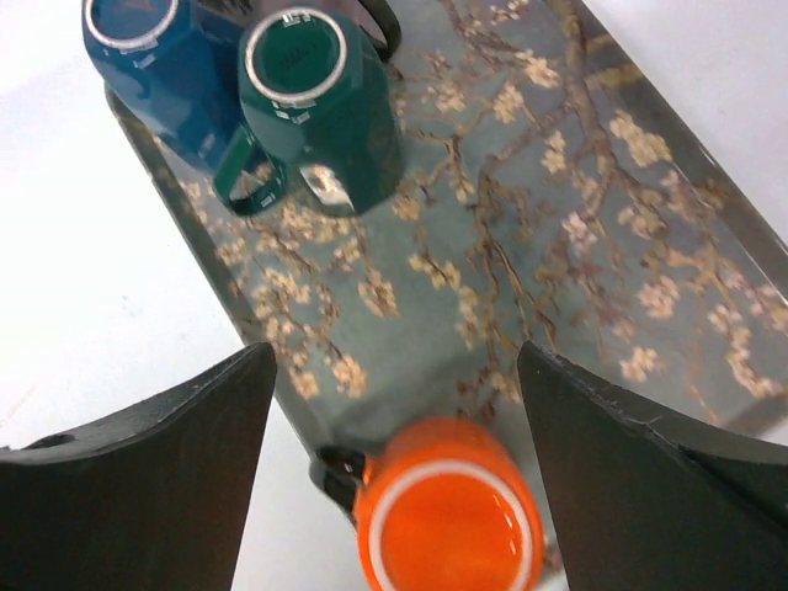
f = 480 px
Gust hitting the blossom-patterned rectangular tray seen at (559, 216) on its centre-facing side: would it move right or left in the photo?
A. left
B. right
B. right
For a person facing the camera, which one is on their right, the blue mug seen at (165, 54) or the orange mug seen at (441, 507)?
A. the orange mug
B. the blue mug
B. the blue mug
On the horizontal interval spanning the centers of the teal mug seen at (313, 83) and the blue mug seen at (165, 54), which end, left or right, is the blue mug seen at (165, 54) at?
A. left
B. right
A. left
